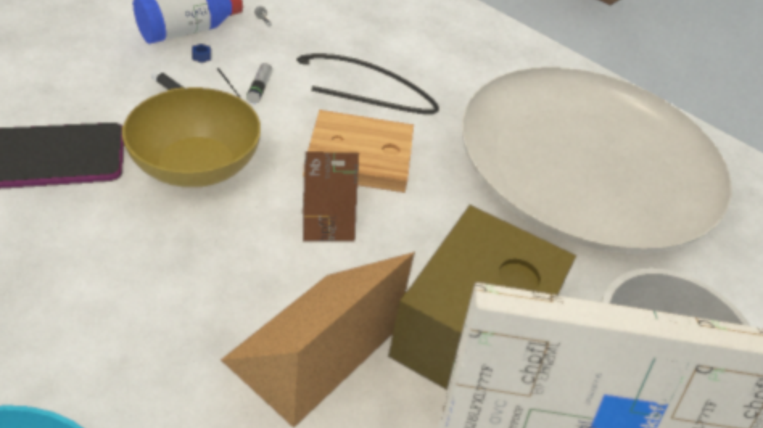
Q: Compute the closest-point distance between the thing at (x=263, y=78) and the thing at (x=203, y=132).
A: ~49 mm
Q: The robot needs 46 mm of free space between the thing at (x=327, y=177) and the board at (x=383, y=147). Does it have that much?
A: no
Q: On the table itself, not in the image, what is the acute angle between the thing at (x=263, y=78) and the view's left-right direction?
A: ~83 deg
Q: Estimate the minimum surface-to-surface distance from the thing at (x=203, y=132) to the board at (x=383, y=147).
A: ~41 mm
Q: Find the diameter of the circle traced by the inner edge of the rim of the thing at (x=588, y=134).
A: ~247 mm
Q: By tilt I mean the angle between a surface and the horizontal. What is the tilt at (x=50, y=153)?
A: ~0 deg
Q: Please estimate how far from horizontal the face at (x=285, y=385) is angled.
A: ~90 deg
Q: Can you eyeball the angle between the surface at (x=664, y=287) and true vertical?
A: ~3 deg
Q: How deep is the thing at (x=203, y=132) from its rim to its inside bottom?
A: ~37 mm
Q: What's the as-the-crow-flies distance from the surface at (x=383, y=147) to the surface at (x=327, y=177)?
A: ~101 mm
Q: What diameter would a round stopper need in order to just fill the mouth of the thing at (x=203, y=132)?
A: ~105 mm
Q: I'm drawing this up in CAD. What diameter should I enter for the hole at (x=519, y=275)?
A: ~29 mm
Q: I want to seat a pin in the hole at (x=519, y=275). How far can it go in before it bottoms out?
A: ~5 mm
